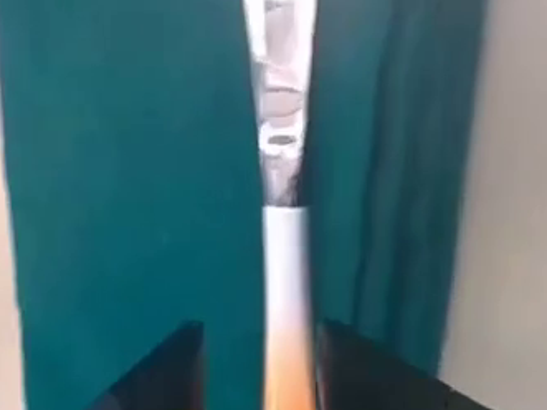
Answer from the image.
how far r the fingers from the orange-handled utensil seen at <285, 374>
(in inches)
Looks like 0.8 in.

